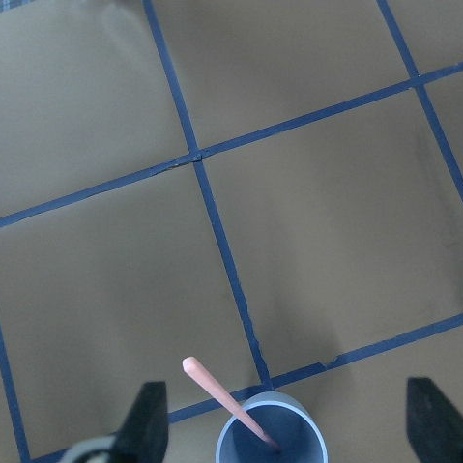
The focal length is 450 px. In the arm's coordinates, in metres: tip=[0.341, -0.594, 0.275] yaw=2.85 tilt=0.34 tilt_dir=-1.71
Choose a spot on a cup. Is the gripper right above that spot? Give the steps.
Cup: pixel (284, 419)
Spot straight below the gripper: (282, 356)
Offset right in the picture ≈ 0.000 m
Offset up in the picture ≈ -0.055 m
Picture right, in the arm's axes = (cos(yaw), sin(yaw)) = (cos(2.85), sin(2.85)) = (-0.958, 0.287)
Picture up, in the arm's axes = (-sin(yaw), cos(yaw)) = (-0.287, -0.958)
Move = offset right × picture right + offset up × picture up = 0.000 × (-0.958, 0.287) + (-0.055) × (-0.287, -0.958) = (0.016, 0.053) m
New position = tip + move = (0.341, -0.594) + (0.016, 0.053) = (0.357, -0.541) m
Length of the move = √(0.016² + 0.053²) = 0.055 m
Lined up (within 0.02 m)? 0.055 ≥ 0.02, so no
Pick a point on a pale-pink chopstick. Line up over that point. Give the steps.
Pale-pink chopstick: pixel (194, 369)
Spot straight below the gripper: (282, 356)
Offset right in the picture ≈ -0.050 m
Offset up in the picture ≈ 0.002 m
Picture right, in the arm's axes = (cos(yaw), sin(yaw)) = (cos(2.85), sin(2.85)) = (-0.958, 0.287)
Picture up, in the arm's axes = (-sin(yaw), cos(yaw)) = (-0.287, -0.958)
Move = offset right × picture right + offset up × picture up = -0.050 × (-0.958, 0.287) + 0.002 × (-0.287, -0.958) = (0.047, -0.016) m
New position = tip + move = (0.341, -0.594) + (0.047, -0.016) = (0.388, -0.610) m
Length of the move = √(0.047² + (-0.016)²) = 0.050 m
Lined up before moving (within 0.02 m)? 0.050 ≥ 0.02, so no
